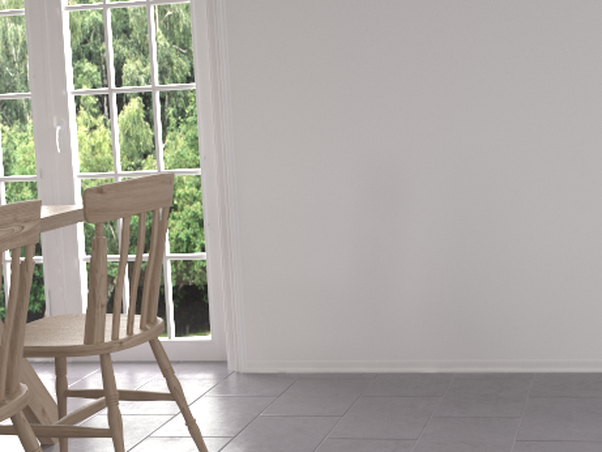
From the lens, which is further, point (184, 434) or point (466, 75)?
point (466, 75)

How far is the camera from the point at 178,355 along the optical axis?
198 inches

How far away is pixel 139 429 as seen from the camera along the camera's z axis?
402cm

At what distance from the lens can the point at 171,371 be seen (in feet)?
11.6

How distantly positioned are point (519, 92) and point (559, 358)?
1025 millimetres

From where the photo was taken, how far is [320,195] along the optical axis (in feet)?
15.0

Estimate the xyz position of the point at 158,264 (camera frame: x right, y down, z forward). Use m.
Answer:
(-0.41, 0.11, 3.43)

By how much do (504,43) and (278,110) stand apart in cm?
92

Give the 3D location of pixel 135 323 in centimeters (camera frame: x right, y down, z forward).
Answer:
(-49, 29, 349)

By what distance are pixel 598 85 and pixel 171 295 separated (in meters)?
2.01

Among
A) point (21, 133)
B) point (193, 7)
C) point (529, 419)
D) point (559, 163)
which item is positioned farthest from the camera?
point (21, 133)

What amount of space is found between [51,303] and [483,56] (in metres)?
2.19

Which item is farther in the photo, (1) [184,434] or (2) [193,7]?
(2) [193,7]

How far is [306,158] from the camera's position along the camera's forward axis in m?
4.56

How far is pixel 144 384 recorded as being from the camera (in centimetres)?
466

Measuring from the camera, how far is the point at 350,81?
4.47 m

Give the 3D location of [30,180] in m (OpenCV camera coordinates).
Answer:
(-1.17, -0.20, 5.13)

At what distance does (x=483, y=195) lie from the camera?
4.38 meters

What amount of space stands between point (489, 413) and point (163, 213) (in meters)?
1.33

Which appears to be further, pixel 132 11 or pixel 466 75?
pixel 132 11

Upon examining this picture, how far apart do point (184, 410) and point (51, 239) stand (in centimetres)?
180

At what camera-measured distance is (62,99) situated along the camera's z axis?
503 cm

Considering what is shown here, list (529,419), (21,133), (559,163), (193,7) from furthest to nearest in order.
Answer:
(21,133) > (193,7) > (559,163) > (529,419)
